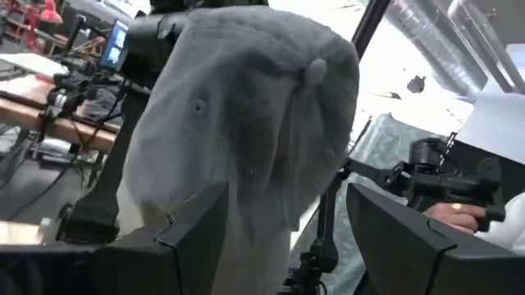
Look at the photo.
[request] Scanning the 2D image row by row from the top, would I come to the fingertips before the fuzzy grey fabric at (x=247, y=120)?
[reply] No.
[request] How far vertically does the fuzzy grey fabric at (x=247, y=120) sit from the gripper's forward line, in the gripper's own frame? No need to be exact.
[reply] 2 cm up.
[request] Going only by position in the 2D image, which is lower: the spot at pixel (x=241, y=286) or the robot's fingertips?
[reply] The spot at pixel (x=241, y=286).
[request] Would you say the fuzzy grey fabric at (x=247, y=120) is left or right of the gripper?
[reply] Left.
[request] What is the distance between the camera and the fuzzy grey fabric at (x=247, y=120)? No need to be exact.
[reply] 14 cm.
